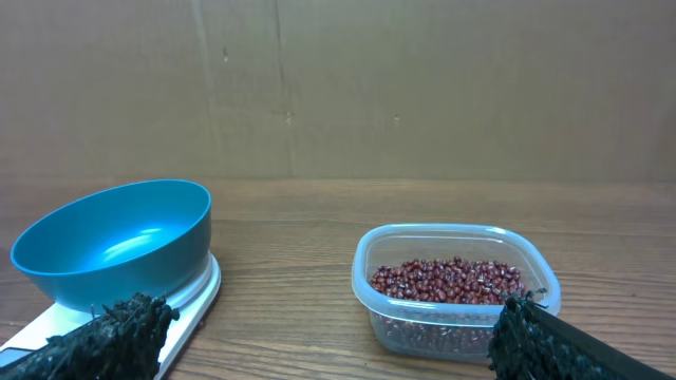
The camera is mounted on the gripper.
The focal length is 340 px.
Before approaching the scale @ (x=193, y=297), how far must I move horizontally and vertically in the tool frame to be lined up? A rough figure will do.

Left by 14 cm / down by 16 cm

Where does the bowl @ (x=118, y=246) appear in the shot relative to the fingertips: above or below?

Above

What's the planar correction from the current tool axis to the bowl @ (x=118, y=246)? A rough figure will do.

Left by 24 cm / down by 15 cm

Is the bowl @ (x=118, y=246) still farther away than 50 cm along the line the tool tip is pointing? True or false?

False

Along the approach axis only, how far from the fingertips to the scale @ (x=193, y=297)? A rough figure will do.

19 cm

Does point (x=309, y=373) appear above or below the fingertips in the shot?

Below

